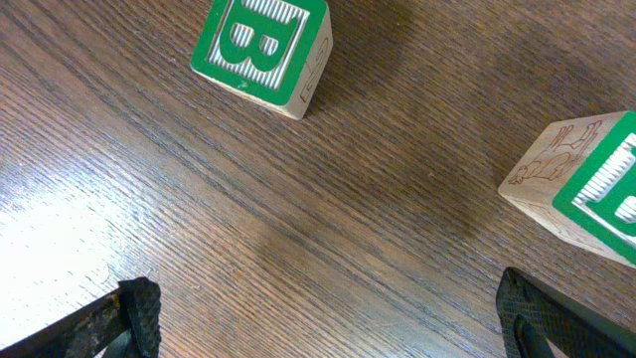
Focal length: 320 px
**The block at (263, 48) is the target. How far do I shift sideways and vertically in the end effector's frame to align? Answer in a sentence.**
The sideways and vertical offset from the gripper's axis to the block at (263, 48) is 14 mm to the left and 66 mm up.

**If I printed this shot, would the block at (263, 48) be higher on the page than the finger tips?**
Yes.

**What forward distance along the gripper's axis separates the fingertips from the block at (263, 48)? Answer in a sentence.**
The forward offset of the block at (263, 48) from the gripper's fingertips along the tool axis is 22 mm.

